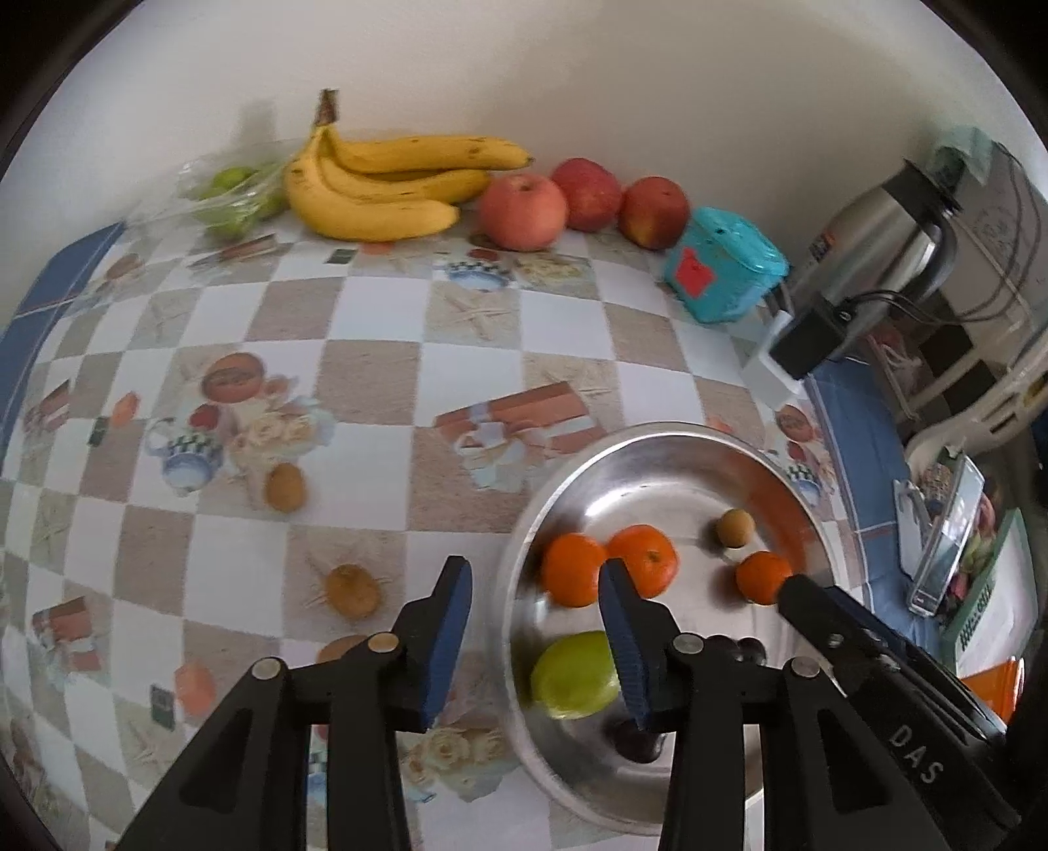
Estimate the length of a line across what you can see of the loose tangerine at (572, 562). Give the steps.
Actual size: about 3.6 cm
Opposite edges: (562, 606), (580, 533)
Size in pixels = sqrt((580 - 562)^2 + (606 - 533)^2) = 75 px
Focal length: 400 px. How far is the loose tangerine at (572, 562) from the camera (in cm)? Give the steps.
Distance = focal length * actual size / size in pixels = 400 * 3.6 / 75 = 19.2 cm
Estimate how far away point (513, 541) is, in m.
0.177
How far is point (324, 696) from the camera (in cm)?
6.4
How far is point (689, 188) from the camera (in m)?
0.371
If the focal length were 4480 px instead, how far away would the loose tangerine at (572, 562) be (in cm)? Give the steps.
Distance = focal length * actual size / size in pixels = 4480 * 3.6 / 75 = 215.0 cm
